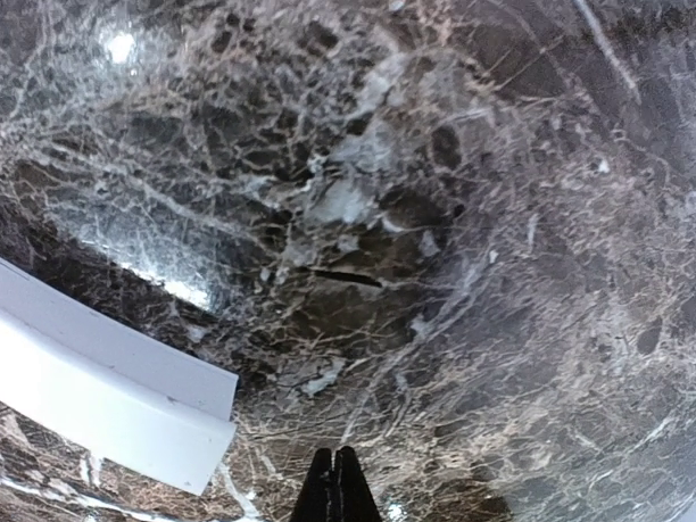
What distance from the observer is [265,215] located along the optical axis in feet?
0.294

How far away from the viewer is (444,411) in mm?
117

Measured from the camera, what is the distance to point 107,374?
0.234 ft

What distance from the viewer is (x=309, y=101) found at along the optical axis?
0.082m

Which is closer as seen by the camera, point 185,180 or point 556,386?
point 185,180

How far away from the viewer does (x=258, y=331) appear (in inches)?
3.92

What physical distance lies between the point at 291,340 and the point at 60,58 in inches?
3.79

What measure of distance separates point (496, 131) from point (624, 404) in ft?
0.442

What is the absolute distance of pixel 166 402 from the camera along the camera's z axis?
7.6 centimetres

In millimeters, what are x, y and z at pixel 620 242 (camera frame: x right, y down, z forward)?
(88, -6, 105)

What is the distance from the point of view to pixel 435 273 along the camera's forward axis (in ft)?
0.328

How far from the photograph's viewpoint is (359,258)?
0.096 metres

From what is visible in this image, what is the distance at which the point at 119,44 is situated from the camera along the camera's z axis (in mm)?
71

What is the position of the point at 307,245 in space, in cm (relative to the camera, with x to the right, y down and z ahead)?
(-1.0, -0.4, 9.3)

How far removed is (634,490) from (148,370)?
0.272 metres

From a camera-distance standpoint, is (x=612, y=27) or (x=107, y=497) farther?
(x=107, y=497)

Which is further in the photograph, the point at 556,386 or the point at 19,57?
the point at 556,386

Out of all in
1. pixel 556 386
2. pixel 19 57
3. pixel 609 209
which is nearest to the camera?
pixel 19 57

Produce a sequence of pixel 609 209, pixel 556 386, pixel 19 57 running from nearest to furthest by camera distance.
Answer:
1. pixel 19 57
2. pixel 609 209
3. pixel 556 386

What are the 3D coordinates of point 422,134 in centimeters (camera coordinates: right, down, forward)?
(1.8, -3.0, 8.8)

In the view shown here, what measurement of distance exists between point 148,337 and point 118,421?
0.028 meters

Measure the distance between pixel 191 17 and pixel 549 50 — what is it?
0.089 metres

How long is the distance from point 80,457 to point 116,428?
68 mm
